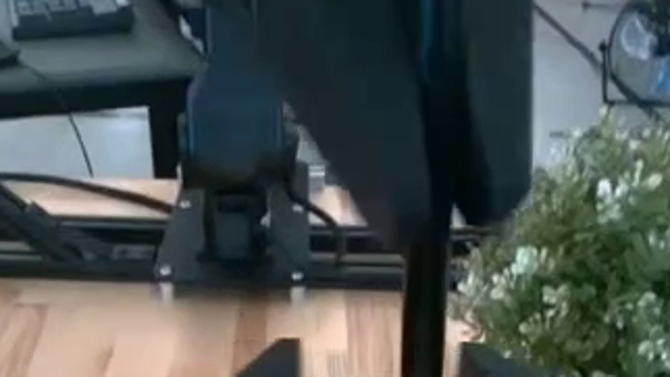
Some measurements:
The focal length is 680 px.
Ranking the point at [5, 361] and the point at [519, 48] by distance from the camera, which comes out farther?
the point at [5, 361]
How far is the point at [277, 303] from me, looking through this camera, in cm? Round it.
55 cm
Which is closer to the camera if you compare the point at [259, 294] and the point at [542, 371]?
the point at [542, 371]
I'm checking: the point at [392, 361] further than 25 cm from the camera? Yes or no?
yes
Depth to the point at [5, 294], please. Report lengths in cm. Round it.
53 cm
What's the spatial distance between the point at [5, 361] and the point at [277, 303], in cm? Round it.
21 cm
